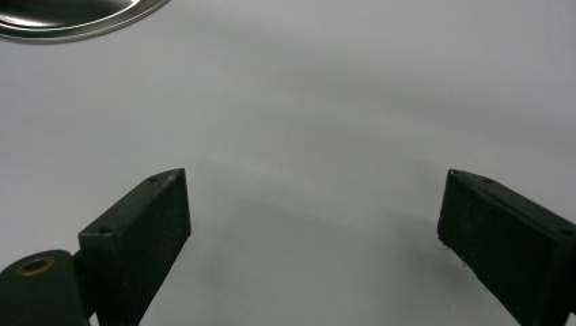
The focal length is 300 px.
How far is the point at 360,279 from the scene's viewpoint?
10.3 centimetres

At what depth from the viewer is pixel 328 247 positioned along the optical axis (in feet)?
0.354

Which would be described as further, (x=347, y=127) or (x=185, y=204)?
(x=347, y=127)

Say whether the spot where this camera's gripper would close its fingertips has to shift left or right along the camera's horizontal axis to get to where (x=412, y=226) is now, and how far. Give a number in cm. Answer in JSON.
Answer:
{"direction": "right", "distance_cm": 3.8}

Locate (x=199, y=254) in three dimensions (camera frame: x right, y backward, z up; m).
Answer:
(-0.032, -0.107, -0.033)

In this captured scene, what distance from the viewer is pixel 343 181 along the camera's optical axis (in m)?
0.120

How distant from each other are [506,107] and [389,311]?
10.8cm

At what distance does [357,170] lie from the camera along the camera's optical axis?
0.122 metres

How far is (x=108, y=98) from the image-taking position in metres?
0.141

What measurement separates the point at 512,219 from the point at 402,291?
4.9 cm

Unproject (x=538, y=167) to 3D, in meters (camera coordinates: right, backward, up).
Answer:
(0.105, -0.122, -0.002)

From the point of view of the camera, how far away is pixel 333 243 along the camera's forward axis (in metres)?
0.108

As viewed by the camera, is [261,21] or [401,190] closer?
[401,190]

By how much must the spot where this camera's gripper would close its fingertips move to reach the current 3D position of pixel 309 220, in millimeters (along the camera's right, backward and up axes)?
(-1, 0, -13)

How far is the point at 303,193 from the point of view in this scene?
0.386 feet

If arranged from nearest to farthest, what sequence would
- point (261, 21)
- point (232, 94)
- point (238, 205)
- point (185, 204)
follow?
point (185, 204) < point (238, 205) < point (232, 94) < point (261, 21)

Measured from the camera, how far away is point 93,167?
0.406 feet

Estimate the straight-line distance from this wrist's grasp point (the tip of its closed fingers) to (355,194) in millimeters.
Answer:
19

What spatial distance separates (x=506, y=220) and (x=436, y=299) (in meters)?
0.047

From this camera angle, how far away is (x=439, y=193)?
4.62 inches

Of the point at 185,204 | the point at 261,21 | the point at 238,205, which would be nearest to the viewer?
the point at 185,204

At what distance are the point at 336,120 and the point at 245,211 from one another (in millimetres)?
58

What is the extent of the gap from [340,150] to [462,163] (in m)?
0.051

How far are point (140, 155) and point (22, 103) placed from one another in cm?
6.9

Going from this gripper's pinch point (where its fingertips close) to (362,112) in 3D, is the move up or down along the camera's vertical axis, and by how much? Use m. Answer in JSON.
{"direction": "up", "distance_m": 0.032}

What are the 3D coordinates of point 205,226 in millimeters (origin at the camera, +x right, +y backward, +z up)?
(-31, -112, -24)

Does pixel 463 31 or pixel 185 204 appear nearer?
pixel 185 204
